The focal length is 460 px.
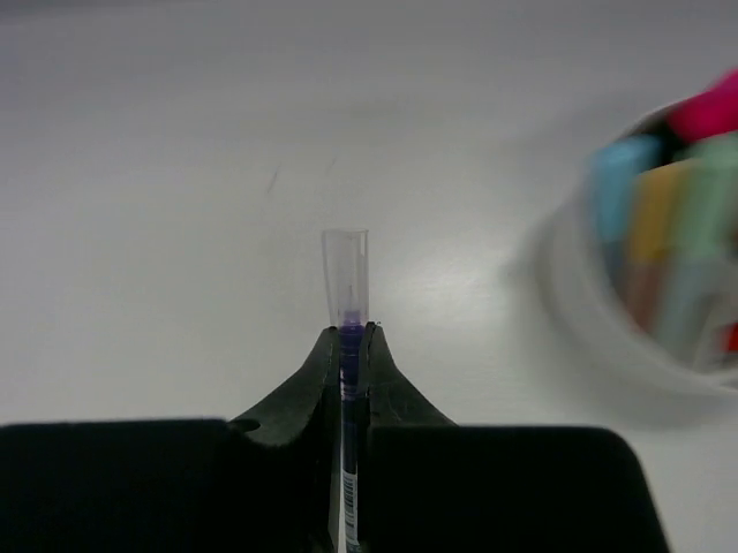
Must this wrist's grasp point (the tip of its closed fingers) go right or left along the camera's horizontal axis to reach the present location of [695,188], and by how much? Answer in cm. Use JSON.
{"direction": "right", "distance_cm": 13.7}

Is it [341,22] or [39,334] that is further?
[341,22]

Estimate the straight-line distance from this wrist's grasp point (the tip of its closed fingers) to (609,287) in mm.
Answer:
132

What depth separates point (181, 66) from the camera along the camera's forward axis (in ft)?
1.201

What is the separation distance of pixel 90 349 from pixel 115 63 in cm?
23.4

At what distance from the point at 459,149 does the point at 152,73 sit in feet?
0.838

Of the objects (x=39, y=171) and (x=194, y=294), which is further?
(x=39, y=171)

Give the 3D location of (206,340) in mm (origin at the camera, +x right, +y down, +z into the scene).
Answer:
(-113, 42, 312)

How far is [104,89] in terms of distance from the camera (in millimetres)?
367

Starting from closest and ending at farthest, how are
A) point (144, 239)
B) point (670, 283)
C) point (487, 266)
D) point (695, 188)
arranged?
1. point (695, 188)
2. point (670, 283)
3. point (487, 266)
4. point (144, 239)

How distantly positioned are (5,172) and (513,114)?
0.397 meters

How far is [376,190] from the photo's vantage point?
327mm

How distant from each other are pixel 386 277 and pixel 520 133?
143mm

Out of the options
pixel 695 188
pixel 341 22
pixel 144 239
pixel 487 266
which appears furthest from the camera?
pixel 341 22

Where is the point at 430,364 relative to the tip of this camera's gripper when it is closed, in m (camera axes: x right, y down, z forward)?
(0.044, 0.036, 0.147)

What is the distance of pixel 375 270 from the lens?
31.4cm

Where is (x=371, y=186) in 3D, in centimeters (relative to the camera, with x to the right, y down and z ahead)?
(0.0, -6.7, 32.8)

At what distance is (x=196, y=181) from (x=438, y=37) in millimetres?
216

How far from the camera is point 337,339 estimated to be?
13.1cm

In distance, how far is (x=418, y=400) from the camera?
0.289 feet

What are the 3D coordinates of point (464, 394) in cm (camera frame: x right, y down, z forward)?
(5.9, 7.3, 29.1)

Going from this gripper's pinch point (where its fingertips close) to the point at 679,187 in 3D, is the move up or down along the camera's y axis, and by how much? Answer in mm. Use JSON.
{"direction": "up", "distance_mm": 58}

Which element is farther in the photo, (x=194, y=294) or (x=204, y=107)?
(x=204, y=107)

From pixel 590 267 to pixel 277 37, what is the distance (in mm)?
302

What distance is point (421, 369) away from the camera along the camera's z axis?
29.6cm

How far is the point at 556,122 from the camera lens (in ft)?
1.072

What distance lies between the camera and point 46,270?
0.335 m
